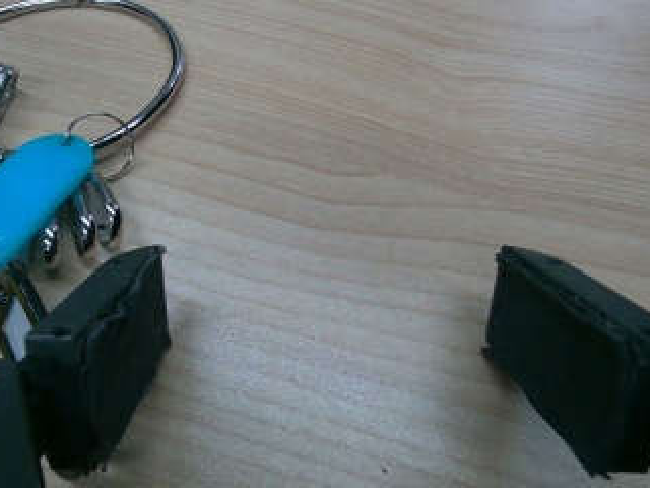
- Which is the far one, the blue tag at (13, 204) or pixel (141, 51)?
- Pixel (141, 51)
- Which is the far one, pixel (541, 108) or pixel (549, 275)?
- Pixel (541, 108)
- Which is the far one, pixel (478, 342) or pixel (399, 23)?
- Pixel (399, 23)
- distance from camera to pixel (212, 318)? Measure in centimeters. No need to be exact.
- 10 cm
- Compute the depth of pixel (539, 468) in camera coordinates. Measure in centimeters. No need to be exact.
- 10 cm
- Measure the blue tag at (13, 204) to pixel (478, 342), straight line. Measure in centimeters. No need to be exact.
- 11 cm
